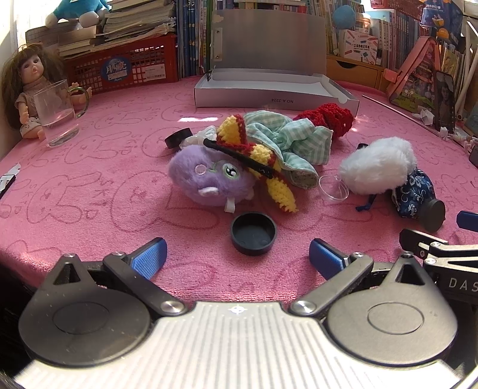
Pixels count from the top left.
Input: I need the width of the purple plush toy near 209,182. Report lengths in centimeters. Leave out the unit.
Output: 4.4
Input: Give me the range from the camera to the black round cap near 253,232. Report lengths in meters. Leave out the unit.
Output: 0.164
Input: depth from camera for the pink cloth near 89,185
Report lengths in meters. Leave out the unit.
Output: 0.207
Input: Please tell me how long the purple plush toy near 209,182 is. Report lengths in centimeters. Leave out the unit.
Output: 7.3
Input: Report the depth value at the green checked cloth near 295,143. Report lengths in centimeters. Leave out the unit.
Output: 20.0
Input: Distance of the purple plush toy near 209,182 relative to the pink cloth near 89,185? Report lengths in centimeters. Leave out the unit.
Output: 14.9
